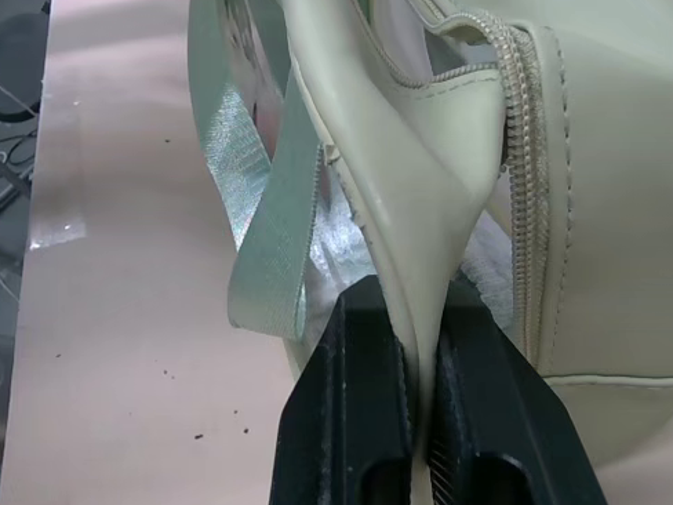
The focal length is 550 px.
Question: From the camera, how far is the zipper track at pixel <527, 167>?
Answer: The camera depth at the zipper track at pixel <527, 167> is 78mm.

Question: How far from the zipper track at pixel <527, 167> is point <266, 257>?
Answer: Measured in 3D, the distance from point <266, 257> to the zipper track at pixel <527, 167> is 73mm.

Question: When you look at this picture and think about how far things are from the camera, which would you say is nearer, point <393, 360> or point <628, 264>?
Answer: Point <393, 360> and point <628, 264> differ in depth, and the closer of them is point <393, 360>.

